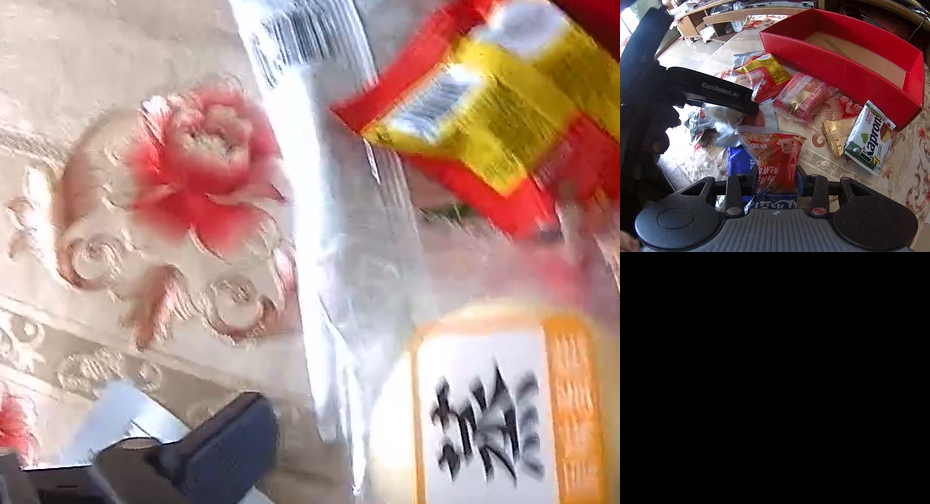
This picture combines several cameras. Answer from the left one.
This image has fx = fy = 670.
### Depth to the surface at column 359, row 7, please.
In camera coordinates, the surface at column 359, row 7 has a depth of 7.1 inches.

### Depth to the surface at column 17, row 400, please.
In camera coordinates, the surface at column 17, row 400 has a depth of 6.4 inches.

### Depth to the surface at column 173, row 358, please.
In camera coordinates, the surface at column 173, row 358 has a depth of 6.6 inches.

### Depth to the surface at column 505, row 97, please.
In camera coordinates, the surface at column 505, row 97 has a depth of 5.9 inches.

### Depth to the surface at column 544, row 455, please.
In camera coordinates, the surface at column 544, row 455 has a depth of 4.0 inches.

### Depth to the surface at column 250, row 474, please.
In camera coordinates, the surface at column 250, row 474 has a depth of 5.1 inches.

